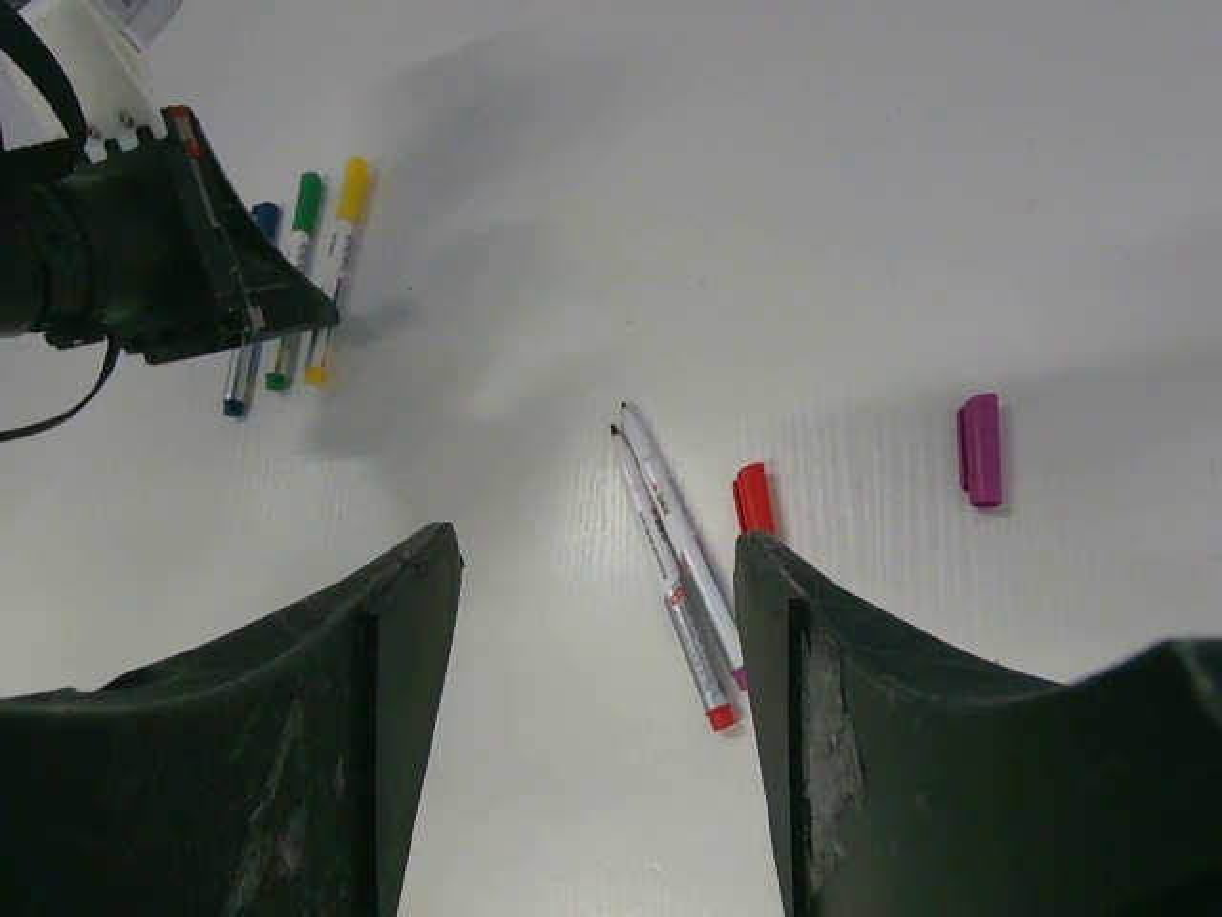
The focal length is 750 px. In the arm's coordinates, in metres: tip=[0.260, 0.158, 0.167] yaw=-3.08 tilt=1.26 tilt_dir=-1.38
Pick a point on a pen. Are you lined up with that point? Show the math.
Pen: at (718, 711)
Where the gripper would land if it went straight down: (769, 630)
Offset right in the picture ≈ -0.019 m
Offset up in the picture ≈ -0.030 m
Picture right, in the arm's axes = (cos(yaw), sin(yaw)) = (cos(-3.08), sin(-3.08)) = (-0.998, -0.062)
Picture up, in the arm's axes = (-sin(yaw), cos(yaw)) = (0.062, -0.998)
Move = offset right · picture right + offset up · picture up = -0.019 · (-0.998, -0.062) + (-0.030) · (0.062, -0.998) = (0.017, 0.031) m
Target = tip + move = (0.260, 0.158) + (0.017, 0.031) = (0.277, 0.189) m
Length of the move = √(0.017² + 0.031²) = 0.035 m
Lined up (within 0.02 m)? 0.035 ≥ 0.02, so no
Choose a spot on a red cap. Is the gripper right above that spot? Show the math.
Red cap: at (753, 497)
Where the gripper would land if it went straight down: (769, 630)
Offset right in the picture ≈ -0.001 m
Offset up in the picture ≈ 0.050 m
Picture right, in the arm's axes = (cos(yaw), sin(yaw)) = (cos(-3.08), sin(-3.08)) = (-0.998, -0.062)
Picture up, in the arm's axes = (-sin(yaw), cos(yaw)) = (0.062, -0.998)
Move = offset right · picture right + offset up · picture up = -0.001 · (-0.998, -0.062) + 0.050 · (0.062, -0.998) = (0.004, -0.050) m
Target = tip + move = (0.260, 0.158) + (0.004, -0.050) = (0.264, 0.108) m
Length of the move = √(0.004² + (-0.050)²) = 0.050 m
Lined up (within 0.02 m)? 0.050 ≥ 0.02, so no
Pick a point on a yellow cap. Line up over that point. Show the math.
Yellow cap: at (354, 172)
Where the gripper would land if it went straight down: (769, 630)
Offset right in the picture ≈ -0.227 m
Offset up in the picture ≈ 0.271 m
Picture right, in the arm's axes = (cos(yaw), sin(yaw)) = (cos(-3.08), sin(-3.08)) = (-0.998, -0.062)
Picture up, in the arm's axes = (-sin(yaw), cos(yaw)) = (0.062, -0.998)
Move = offset right · picture right + offset up · picture up = -0.227 · (-0.998, -0.062) + 0.271 · (0.062, -0.998) = (0.243, -0.256) m
Target = tip + move = (0.260, 0.158) + (0.243, -0.256) = (0.503, -0.098) m
Length of the move = √(0.243² + (-0.256)²) = 0.353 m
Lined up before the move (within 0.02 m)? 0.353 ≥ 0.02, so no
